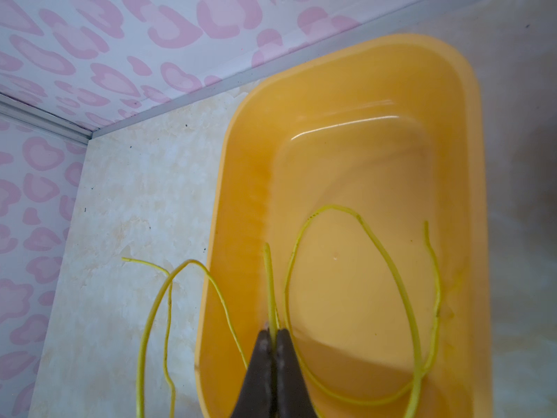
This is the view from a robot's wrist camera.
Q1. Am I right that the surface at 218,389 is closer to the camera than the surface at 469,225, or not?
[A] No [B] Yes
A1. A

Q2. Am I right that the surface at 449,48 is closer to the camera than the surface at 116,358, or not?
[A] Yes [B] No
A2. A

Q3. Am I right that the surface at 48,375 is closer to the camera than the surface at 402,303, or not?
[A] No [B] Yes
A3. A

